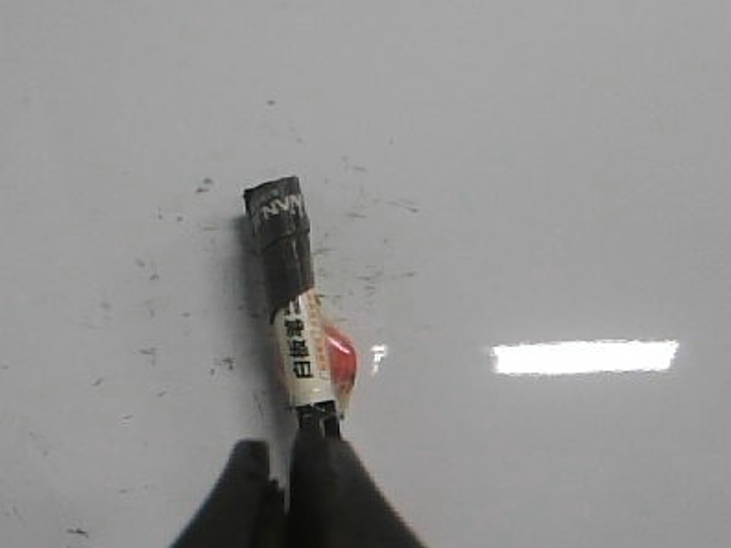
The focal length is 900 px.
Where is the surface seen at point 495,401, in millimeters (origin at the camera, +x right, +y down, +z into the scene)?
(48, 47, 337)

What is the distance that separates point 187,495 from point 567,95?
20.8cm

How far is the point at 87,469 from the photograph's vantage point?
0.324 metres

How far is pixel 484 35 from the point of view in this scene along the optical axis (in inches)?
14.12

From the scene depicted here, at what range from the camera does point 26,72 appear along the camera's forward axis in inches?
13.63

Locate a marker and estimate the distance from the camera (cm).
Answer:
(298, 312), 28.7 cm

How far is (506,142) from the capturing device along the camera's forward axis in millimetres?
352

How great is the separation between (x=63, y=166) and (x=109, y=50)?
0.162ft

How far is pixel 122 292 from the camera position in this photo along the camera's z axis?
1.093 feet

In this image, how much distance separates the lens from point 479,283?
343mm

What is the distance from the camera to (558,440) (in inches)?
13.25

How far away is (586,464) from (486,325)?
0.201 feet

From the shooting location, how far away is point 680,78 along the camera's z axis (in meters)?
0.360

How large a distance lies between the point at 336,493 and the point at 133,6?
296mm

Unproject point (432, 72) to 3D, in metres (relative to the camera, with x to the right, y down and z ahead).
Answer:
(0.026, -0.078, 0.355)
